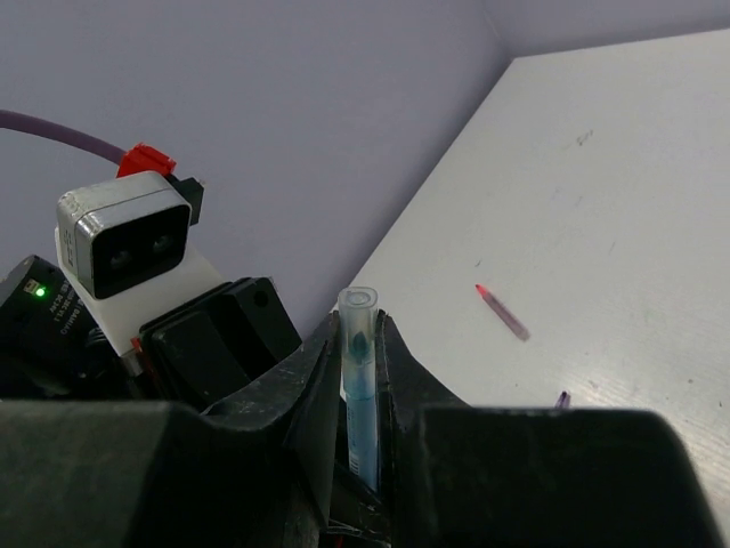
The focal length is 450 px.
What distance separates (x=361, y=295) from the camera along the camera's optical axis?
142 millimetres

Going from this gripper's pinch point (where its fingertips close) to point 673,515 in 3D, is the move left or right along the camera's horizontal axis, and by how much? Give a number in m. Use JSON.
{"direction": "right", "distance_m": 0.026}

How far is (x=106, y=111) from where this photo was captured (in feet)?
1.788

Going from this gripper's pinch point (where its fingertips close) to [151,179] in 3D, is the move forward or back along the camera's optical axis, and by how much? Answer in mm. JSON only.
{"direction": "forward", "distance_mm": 31}

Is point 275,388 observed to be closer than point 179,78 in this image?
Yes

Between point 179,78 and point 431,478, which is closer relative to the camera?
point 431,478

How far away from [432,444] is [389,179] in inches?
30.11

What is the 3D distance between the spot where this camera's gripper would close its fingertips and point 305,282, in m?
0.610

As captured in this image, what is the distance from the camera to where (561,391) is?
1.422ft

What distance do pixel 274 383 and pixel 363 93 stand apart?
2.266ft

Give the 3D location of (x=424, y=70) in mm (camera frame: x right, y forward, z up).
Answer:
(86, 756, 341)

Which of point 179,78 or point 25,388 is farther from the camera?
point 179,78

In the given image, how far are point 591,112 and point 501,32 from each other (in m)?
0.296

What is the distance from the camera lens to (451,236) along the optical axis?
66.2cm

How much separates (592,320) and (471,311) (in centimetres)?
14.8

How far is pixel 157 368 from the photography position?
181 millimetres

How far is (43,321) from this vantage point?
21.2 cm

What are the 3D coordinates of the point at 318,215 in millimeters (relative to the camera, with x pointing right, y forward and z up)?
(-90, 729, 91)

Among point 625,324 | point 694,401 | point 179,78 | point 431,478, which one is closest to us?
point 431,478

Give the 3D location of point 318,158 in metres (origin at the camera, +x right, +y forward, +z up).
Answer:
(-0.087, 0.703, 0.178)

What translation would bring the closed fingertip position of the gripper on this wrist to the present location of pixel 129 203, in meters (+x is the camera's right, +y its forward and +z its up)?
(-0.087, 0.019, 0.044)

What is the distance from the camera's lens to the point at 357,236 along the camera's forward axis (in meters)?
0.776

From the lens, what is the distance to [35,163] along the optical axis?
0.527 meters

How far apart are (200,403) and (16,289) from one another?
111 mm

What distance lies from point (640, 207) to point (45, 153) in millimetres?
687

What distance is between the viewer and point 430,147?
0.803 meters

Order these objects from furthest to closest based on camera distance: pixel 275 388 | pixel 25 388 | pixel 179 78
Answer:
1. pixel 179 78
2. pixel 25 388
3. pixel 275 388
